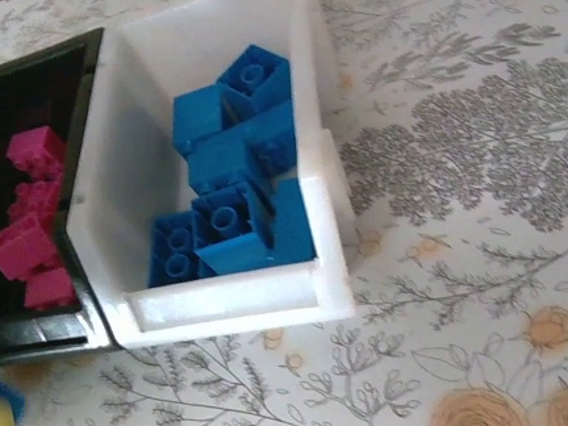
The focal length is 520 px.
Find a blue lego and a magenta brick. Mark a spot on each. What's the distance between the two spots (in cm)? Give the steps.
Blue lego: pixel (255, 83), depth ≈ 28.2 cm
Magenta brick: pixel (21, 247), depth ≈ 28.2 cm
Offset in the image plane ≈ 15.8 cm
Depth offset = 28.2 - 28.2 = 0.0 cm
Distance = √(offset in the image plane² + depth offset²) = √(15.8² + 0.0²) = 15.8 cm
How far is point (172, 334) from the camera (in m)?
0.245
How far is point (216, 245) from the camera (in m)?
0.242
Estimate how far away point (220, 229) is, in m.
0.249
